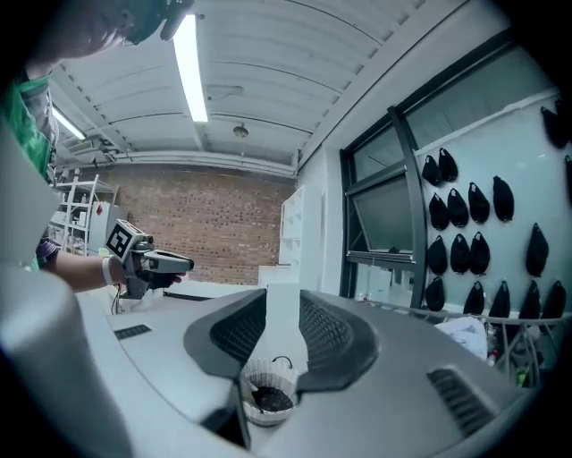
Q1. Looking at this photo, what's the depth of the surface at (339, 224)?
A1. 1.6 metres.

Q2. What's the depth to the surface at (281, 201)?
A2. 2.7 metres.

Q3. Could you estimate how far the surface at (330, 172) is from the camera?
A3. 1.7 metres.

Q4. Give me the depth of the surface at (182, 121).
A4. 1.5 metres.

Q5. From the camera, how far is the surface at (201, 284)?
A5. 2.1 metres.

